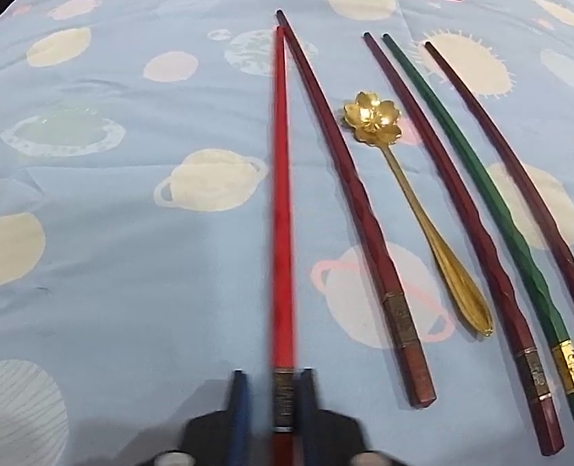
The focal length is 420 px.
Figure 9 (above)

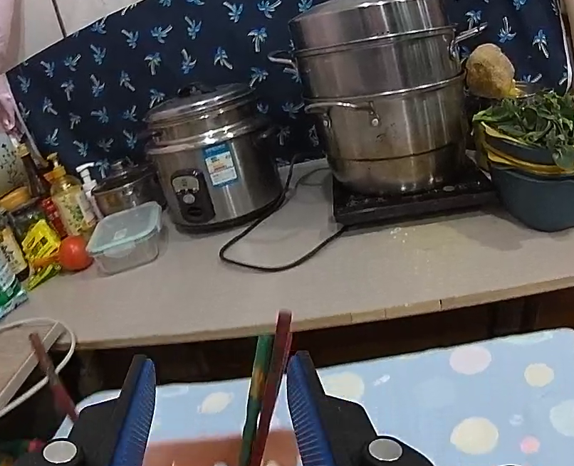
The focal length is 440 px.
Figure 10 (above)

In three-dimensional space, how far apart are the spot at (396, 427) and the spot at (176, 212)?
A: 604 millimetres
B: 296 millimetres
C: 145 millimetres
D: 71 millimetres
A

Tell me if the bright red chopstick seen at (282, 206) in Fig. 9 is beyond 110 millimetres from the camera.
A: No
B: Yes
B

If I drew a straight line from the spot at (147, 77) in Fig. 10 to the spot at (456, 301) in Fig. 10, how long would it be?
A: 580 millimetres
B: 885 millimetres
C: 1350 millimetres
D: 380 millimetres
B

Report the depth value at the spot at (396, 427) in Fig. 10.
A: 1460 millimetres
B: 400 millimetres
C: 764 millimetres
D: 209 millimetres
B

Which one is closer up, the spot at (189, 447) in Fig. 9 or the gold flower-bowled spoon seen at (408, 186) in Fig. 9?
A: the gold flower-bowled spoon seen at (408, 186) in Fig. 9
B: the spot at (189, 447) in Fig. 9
B

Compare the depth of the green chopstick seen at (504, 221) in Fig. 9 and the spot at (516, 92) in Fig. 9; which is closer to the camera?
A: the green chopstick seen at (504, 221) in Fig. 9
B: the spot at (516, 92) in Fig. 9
A

